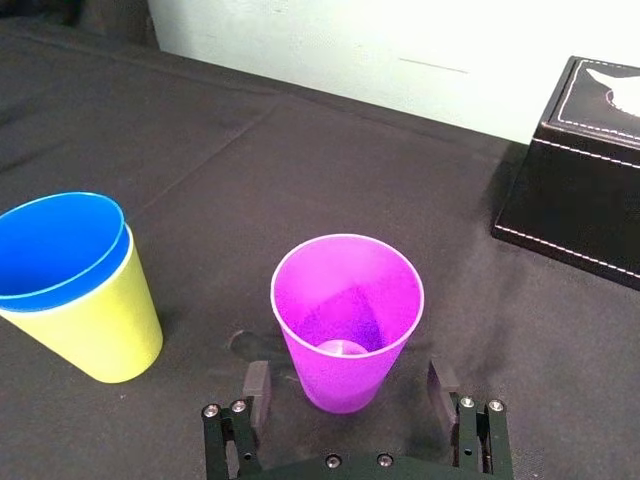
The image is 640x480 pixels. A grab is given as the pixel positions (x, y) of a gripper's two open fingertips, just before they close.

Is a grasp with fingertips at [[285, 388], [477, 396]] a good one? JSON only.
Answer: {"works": false, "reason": "slips"}

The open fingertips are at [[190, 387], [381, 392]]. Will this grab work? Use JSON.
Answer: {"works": false, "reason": "finger_hits_object"}

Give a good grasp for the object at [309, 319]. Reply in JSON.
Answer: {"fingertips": [[254, 318], [435, 333]]}

